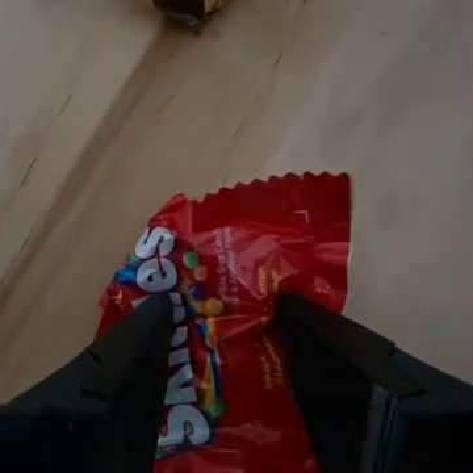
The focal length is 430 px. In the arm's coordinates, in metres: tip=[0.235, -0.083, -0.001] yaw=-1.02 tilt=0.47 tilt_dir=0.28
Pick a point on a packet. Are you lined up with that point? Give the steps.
Packet: pixel (237, 309)
Where the gripper would land: (219, 314)
Error right in the image ≈ 0.001 m
Error up in the image ≈ 0.002 m
Image right, in the arm's axes = (cos(yaw), sin(yaw)) = (cos(-1.02), sin(-1.02)) = (0.523, -0.852)
Image up, in the arm's axes = (-sin(yaw), cos(yaw)) = (0.852, 0.523)
Move = error right × image right + error up × image up = 0.001 × (0.523, -0.852) + 0.002 × (0.852, 0.523) = (0.002, 0.000) m
Target = tip + move = (0.235, -0.083) + (0.002, 0.000) = (0.237, -0.083) m
Distance to move = √(0.002² + 0.000²) = 0.002 m
Lined up (within 0.02 m)? 0.002 < 0.02, so yes
